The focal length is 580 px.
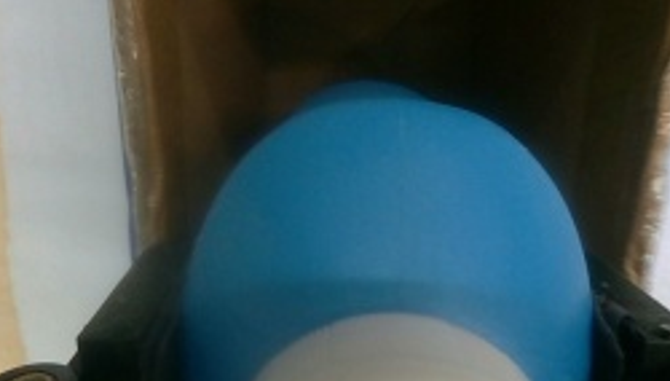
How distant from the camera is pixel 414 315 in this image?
0.070m

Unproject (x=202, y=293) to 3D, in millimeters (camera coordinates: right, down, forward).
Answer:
(-18, 14, 78)

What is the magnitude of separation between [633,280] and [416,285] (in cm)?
4.5

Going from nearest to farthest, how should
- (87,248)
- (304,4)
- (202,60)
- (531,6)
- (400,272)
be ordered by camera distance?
1. (400,272)
2. (202,60)
3. (531,6)
4. (304,4)
5. (87,248)

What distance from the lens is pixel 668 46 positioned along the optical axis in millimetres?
104

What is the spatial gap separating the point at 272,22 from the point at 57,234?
154 millimetres

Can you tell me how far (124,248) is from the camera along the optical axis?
11.46 inches

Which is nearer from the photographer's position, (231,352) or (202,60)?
(231,352)

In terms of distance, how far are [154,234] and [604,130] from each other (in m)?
0.092

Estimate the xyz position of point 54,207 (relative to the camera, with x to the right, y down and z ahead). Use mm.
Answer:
(-143, 9, 290)

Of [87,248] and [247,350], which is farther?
[87,248]

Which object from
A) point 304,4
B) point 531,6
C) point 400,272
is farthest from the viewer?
point 304,4

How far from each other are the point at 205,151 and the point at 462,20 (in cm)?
15.5

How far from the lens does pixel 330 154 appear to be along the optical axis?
7.9 centimetres

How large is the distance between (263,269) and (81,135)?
240mm

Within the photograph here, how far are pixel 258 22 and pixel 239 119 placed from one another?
60 mm

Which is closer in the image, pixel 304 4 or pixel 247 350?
pixel 247 350

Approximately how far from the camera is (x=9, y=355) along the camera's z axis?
31.6 centimetres

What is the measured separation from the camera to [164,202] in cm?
10.5

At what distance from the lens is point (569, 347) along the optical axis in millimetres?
78

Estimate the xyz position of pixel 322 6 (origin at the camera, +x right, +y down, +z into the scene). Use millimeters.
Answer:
(-6, -79, 258)

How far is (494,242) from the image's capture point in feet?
0.250

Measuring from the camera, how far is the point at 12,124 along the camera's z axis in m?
0.283
